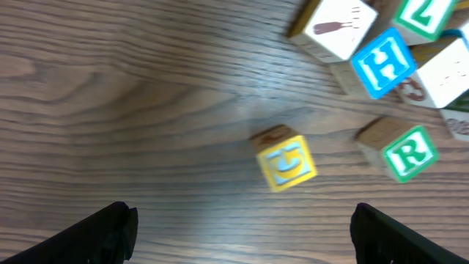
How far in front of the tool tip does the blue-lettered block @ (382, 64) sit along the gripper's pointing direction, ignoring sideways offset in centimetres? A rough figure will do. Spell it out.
Seven centimetres.
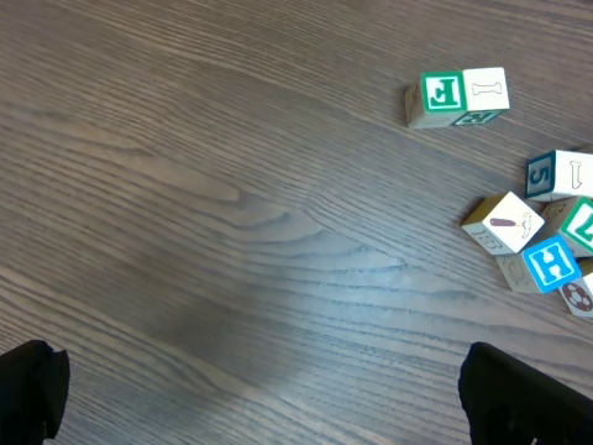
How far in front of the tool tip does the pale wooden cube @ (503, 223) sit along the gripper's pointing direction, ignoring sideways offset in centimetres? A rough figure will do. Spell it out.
Seventeen centimetres.
